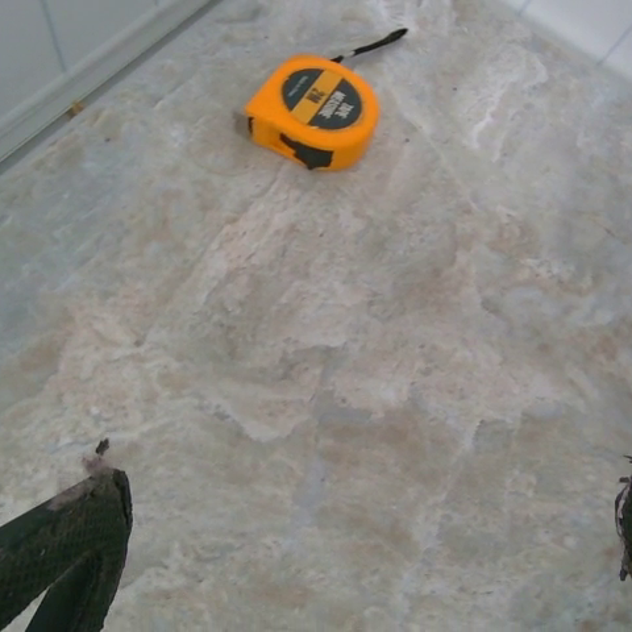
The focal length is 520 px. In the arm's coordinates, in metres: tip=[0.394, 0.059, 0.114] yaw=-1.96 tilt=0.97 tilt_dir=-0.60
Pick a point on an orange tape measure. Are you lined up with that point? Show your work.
Orange tape measure: at (314, 111)
Where the gripper would land if lowered straight down: (292, 533)
Gap right in the picture ≈ -0.005 m, after correcting for the viewing angle (in raw pixels, the point is right of the landing spot)
Gap up in the picture ≈ 0.189 m
Picture right, in the arm's axes = (cos(yaw), sin(yaw)) = (cos(-1.96), sin(-1.96)) = (-0.379, -0.925)
Picture up, in the arm's axes = (-sin(yaw), cos(yaw)) = (0.925, -0.379)
Move = gap right × picture right + gap up × picture up = -0.005 × (-0.379, -0.925) + 0.189 × (0.925, -0.379) = (0.177, -0.067) m
Goal = tip + move = (0.394, 0.059) + (0.177, -0.067) = (0.571, -0.008) m
Length of the move = √(0.177² + (-0.067)²) = 0.189 m
Lined up (within 0.02 m)? 0.189 ≥ 0.02, so no
